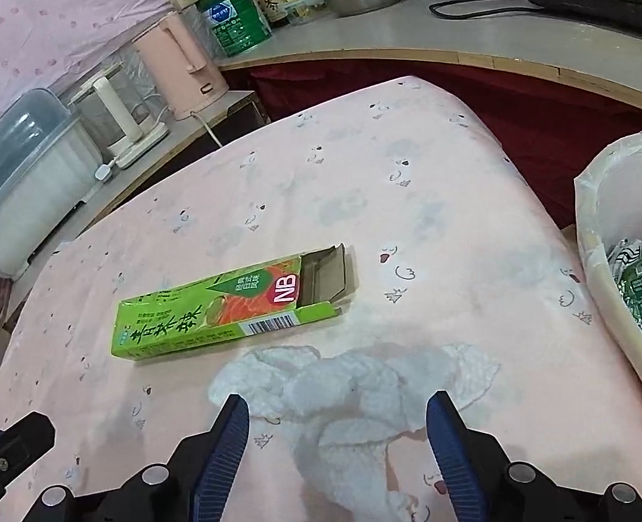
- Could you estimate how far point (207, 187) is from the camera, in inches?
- 14.9 in
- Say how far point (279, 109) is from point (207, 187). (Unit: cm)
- 57.5 cm
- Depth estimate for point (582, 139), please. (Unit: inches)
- 13.4 in
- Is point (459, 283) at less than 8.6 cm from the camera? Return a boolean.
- False
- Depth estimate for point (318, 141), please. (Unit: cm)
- 34.3 cm
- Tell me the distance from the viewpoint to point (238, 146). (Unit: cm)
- 41.6 cm
